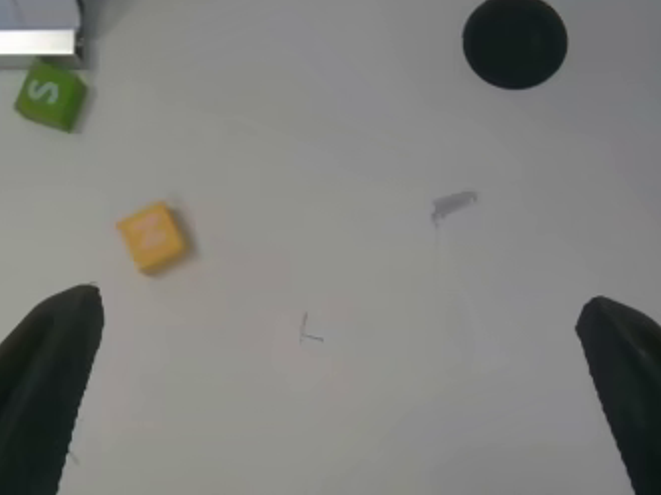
If objects in the photo were listed from top to bottom, which of the green tile at <50, 94> or the yellow tile at <148, 230> would come earlier?
Answer:
the green tile
If a grasp were aimed at the exact centre of this view, on which side of the yellow tile at <148, 230> would the gripper close, right or left?
Answer:
right
